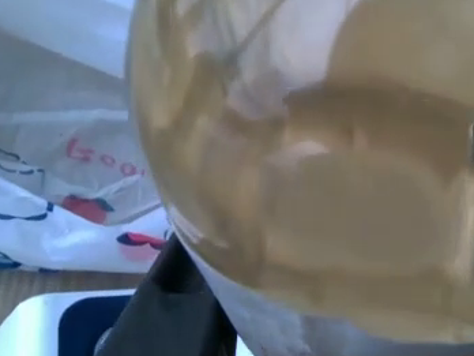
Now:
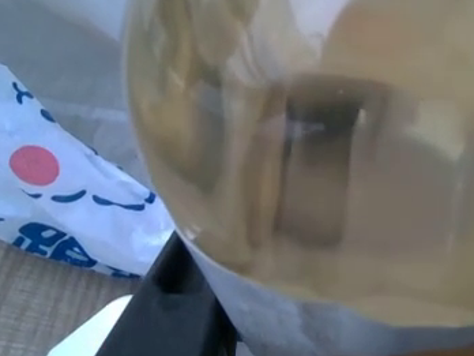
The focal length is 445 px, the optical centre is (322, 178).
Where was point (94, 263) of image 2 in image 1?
[19, 265]
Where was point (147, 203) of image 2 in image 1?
[49, 212]
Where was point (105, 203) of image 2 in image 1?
[7, 218]
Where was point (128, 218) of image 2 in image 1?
[33, 228]
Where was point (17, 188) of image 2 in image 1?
out of view
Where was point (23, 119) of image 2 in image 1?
out of view
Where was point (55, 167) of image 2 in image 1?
out of view
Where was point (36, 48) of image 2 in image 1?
out of view
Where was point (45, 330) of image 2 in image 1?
out of view
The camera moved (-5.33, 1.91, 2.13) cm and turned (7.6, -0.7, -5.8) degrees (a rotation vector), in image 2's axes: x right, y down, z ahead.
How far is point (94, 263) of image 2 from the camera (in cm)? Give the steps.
Match in image 1: (19, 265)
Lens distortion: small
With the camera's turn undone = (19, 265) rotated by (-7.6, 0.7, 5.8) degrees = (7, 295)
Shift in x = 7 - 94 = -87 px
Pixels from centre = 7 - 322 = -315 px
Depth = (focal length * move right - pixels from centre * move ahead) / shift = (445 * (-5.33) - (-315) * 2.13) / (-87) = (-2371.85 - (-670.95)) / (-87) = -1700.9 / (-87) = 19.6 cm
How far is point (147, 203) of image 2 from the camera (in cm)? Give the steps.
Match in image 1: (49, 212)
Lens distortion: small
With the camera's turn undone = (49, 212) rotated by (-7.6, 0.7, 5.8) degrees = (47, 244)
Shift in x = 47 - 147 = -100 px
Pixels from centre = 47 - 322 = -275 px
Depth = (focal length * move right - pixels from centre * move ahead) / shift = (445 * (-5.33) - (-275) * 2.13) / (-100) = (-2371.85 - (-585.75)) / (-100) = -1786.1 / (-100) = 17.9 cm
